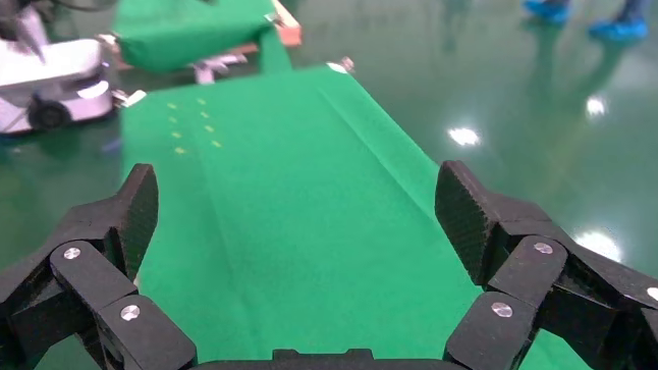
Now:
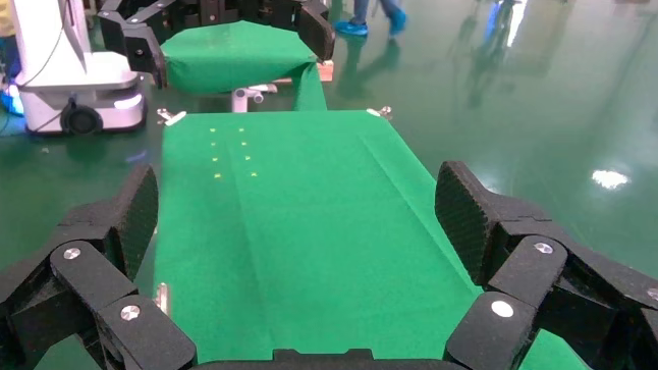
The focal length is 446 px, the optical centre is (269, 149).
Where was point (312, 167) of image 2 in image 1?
[276, 131]
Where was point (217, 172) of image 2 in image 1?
[180, 148]
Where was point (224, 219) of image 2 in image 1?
[190, 194]
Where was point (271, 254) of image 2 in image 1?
[239, 223]
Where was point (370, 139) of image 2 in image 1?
[333, 94]
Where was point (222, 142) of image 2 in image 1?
[183, 116]
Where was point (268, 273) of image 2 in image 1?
[237, 242]
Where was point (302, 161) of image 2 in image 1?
[265, 126]
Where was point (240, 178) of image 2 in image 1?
[204, 151]
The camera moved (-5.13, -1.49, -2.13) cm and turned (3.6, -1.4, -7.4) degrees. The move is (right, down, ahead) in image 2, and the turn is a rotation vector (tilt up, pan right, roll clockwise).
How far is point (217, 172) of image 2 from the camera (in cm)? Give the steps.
Match in image 1: (180, 148)
Lens distortion: small
Corrected for the turn = (180, 148) rotated by (-3.6, 1.4, 7.4) degrees = (190, 165)
Parallax in x = 190 - 217 = -27 px
Pixels from centre = 190 - 269 = -79 px
Depth = (focal length × move right - pixels from centre × move ahead) / parallax = (446 × (-5.13) - (-79) × (-2.13)) / (-27) = (-2287.98 - 168.27) / (-27) = -2456.25 / (-27) = 91.0 cm
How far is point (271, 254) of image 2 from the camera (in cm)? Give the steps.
Match in image 1: (239, 223)
Lens distortion: small
Corrected for the turn = (239, 223) rotated by (-3.6, 1.4, 7.4) degrees = (238, 248)
Parallax in x = 238 - 271 = -33 px
Pixels from centre = 238 - 269 = -31 px
Depth = (focal length × move right - pixels from centre × move ahead) / parallax = (446 × (-5.13) - (-31) × (-2.13)) / (-33) = (-2287.98 - 66.03) / (-33) = -2354.01 / (-33) = 71.3 cm
